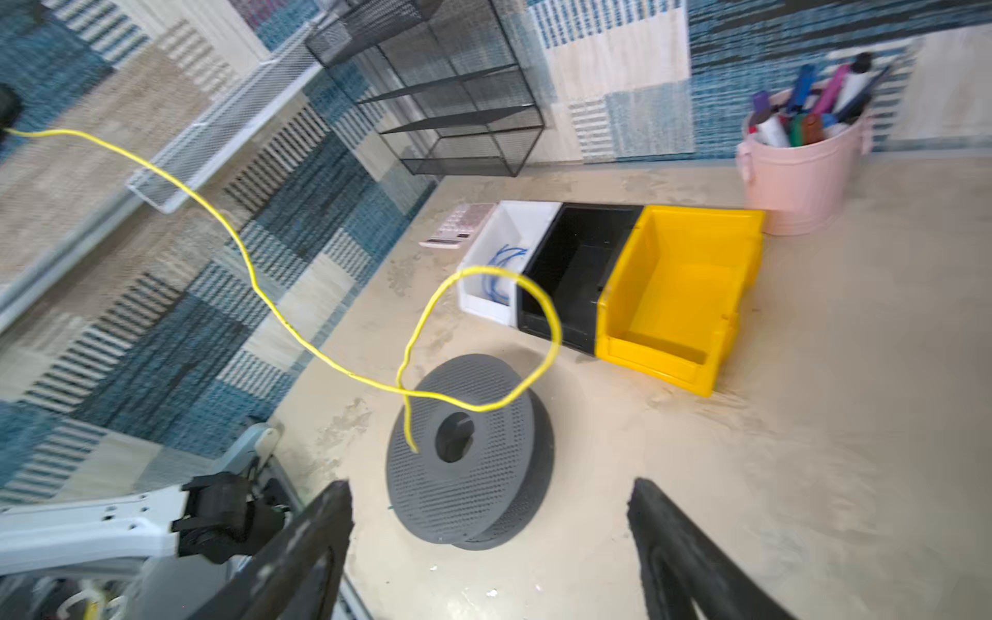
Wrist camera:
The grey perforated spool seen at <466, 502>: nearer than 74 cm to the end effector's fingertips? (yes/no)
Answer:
yes
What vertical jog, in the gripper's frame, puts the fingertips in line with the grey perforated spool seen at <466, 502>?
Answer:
down 24.1 cm
